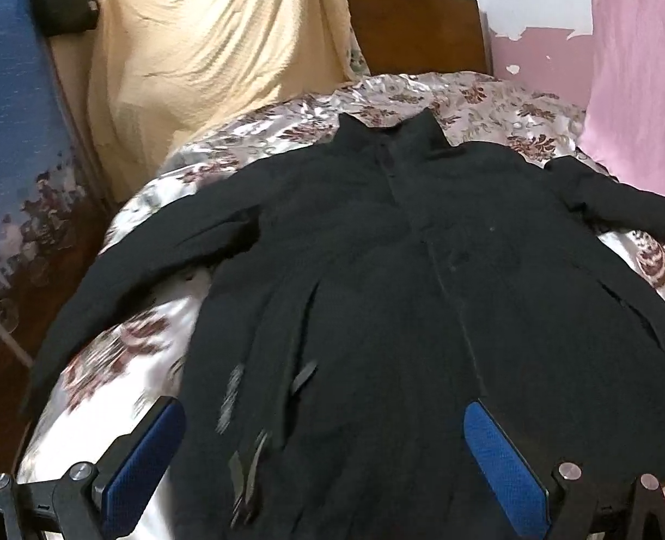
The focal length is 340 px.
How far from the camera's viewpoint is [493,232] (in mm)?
387

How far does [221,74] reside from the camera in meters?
1.072

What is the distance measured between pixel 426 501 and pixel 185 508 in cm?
14.9

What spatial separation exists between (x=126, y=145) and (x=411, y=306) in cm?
130.2

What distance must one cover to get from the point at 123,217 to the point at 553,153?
3.003 feet

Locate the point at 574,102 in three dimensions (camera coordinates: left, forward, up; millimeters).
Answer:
(-954, 950, 697)

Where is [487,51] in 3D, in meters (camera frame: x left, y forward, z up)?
(-0.852, 1.430, 1.241)

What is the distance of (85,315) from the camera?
31.7cm

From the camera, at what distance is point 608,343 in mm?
213

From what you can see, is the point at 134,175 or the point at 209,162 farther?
the point at 134,175

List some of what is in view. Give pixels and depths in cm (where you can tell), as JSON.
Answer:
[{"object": "small black bag", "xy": [61, 2]}, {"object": "yellow cloth", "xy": [216, 29], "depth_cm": 104.4}, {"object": "wooden headboard", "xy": [418, 32], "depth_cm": 137.3}]

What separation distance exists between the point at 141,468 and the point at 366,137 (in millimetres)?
622

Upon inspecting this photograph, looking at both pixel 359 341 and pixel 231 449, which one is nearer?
pixel 231 449

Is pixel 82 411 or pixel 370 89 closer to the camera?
pixel 82 411

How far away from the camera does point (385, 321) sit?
0.890ft

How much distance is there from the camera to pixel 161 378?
25.2 cm

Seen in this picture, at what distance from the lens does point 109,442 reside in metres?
0.201

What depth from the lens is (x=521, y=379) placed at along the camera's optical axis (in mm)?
216
